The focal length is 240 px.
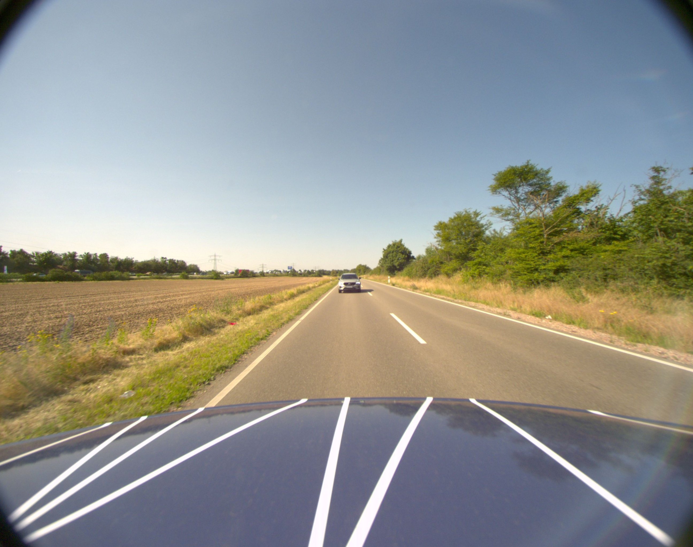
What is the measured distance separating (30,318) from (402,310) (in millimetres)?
17663

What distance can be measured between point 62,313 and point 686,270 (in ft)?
83.5

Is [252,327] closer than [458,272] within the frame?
Yes

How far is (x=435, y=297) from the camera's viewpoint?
1555cm

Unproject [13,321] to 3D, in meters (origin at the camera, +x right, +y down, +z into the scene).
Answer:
(-14.93, 2.01, 10.86)

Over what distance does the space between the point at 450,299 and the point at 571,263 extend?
5.71 metres

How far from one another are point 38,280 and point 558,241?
9738 centimetres

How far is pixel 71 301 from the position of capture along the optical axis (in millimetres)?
18706

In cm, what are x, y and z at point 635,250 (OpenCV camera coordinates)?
(1064, -96, 899)

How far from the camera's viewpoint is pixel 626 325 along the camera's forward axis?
226 inches

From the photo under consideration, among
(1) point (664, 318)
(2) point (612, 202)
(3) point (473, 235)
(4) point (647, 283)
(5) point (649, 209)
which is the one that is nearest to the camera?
(1) point (664, 318)

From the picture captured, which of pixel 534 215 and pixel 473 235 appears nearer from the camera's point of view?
pixel 534 215

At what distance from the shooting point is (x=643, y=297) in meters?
7.14

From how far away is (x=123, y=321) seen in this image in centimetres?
1059

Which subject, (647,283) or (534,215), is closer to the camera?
(647,283)

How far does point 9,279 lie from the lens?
54224 mm

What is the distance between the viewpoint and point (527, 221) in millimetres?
12052

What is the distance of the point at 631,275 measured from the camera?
8.34 metres

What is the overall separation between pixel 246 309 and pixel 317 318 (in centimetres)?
353

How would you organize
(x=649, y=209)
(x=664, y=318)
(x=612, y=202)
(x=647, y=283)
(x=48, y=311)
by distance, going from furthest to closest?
(x=48, y=311) > (x=612, y=202) > (x=649, y=209) > (x=647, y=283) > (x=664, y=318)

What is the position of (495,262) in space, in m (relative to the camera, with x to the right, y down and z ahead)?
(10.22, -0.92, 16.88)

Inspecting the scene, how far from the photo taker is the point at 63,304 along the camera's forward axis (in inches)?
658

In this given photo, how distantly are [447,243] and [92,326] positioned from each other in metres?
23.8
